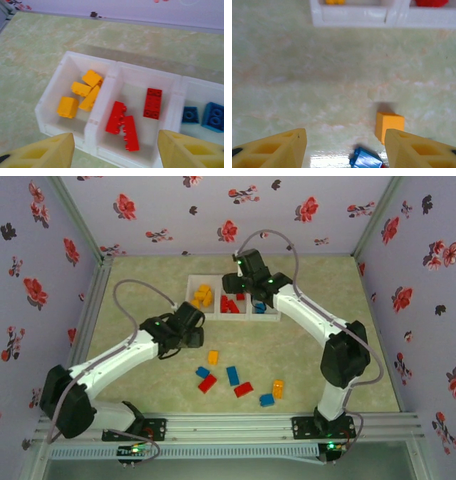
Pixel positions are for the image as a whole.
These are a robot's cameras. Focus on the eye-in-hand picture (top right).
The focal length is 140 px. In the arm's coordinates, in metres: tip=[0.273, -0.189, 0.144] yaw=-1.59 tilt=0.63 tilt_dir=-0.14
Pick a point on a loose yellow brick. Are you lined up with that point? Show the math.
Loose yellow brick: at (389, 126)
Where the gripper would land if it went straight down: (339, 111)
Offset right in the image: about 0.071 m
Offset up in the image: about -0.018 m
Image right, in the arm's axes = (cos(yaw), sin(yaw)) = (cos(-1.59), sin(-1.59)) = (-0.019, -1.000)
Image up, in the arm's axes = (-sin(yaw), cos(yaw)) = (1.000, -0.019)
Move = offset right * image right + offset up * image up = 0.071 * (-0.019, -1.000) + (-0.018) * (1.000, -0.019) = (-0.019, -0.071) m
Goal = tip + move = (0.273, -0.189) + (-0.019, -0.071) = (0.254, -0.260) m
Length of the move = sqrt((-0.019)^2 + (-0.071)^2) = 0.073 m
Lined up (within 0.02 m)? 0.073 >= 0.02, so no
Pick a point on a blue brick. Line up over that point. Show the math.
Blue brick: at (365, 159)
Where the gripper would land if it went straight down: (339, 111)
Offset right in the image: about 0.040 m
Offset up in the image: about -0.070 m
Image right, in the arm's axes = (cos(yaw), sin(yaw)) = (cos(-1.59), sin(-1.59)) = (-0.019, -1.000)
Image up, in the arm's axes = (-sin(yaw), cos(yaw)) = (1.000, -0.019)
Move = offset right * image right + offset up * image up = 0.040 * (-0.019, -1.000) + (-0.070) * (1.000, -0.019) = (-0.071, -0.039) m
Goal = tip + move = (0.273, -0.189) + (-0.071, -0.039) = (0.202, -0.228) m
Length of the move = sqrt((-0.071)^2 + (-0.039)^2) = 0.081 m
Lined up before the move (within 0.02 m)? 0.081 >= 0.02, so no
